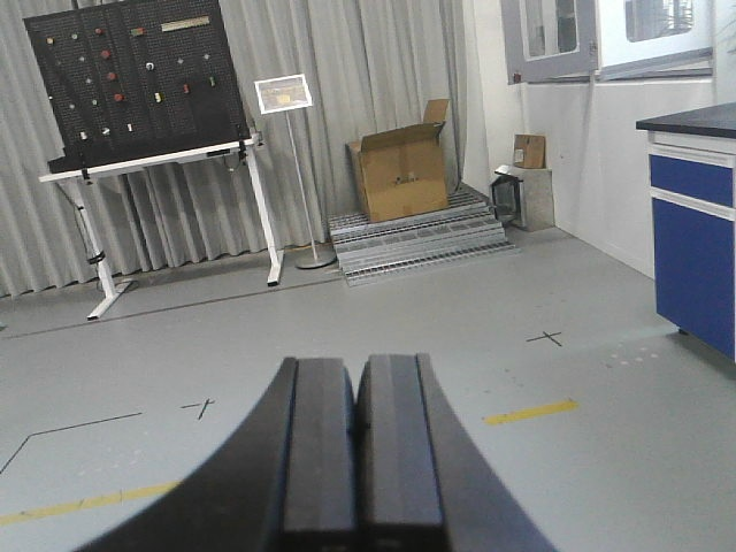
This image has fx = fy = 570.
Camera-to-black pegboard near (x=137, y=70) range? -> 2.99 m
Need depth of the spot at (x=469, y=207) from the camera. -> 3.42 m
camera to the spot at (x=527, y=344) distance pls -> 2.14 m
4 m — is the spot at (x=166, y=61) closer than that to the camera? (Y/N) -> Y
Given the spot at (x=93, y=482) and the spot at (x=653, y=470), return the one farther from the camera. -> the spot at (x=93, y=482)
